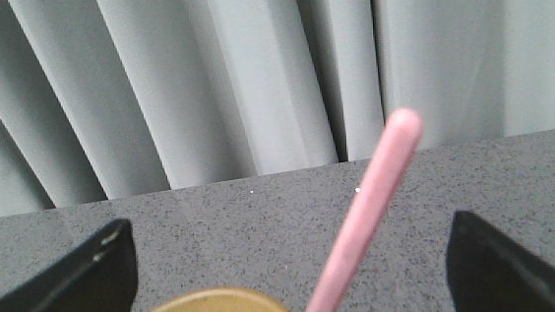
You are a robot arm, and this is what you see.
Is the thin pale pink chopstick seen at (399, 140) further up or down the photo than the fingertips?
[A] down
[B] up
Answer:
B
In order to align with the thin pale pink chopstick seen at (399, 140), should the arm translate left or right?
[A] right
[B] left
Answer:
A
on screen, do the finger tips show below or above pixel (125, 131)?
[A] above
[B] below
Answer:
B
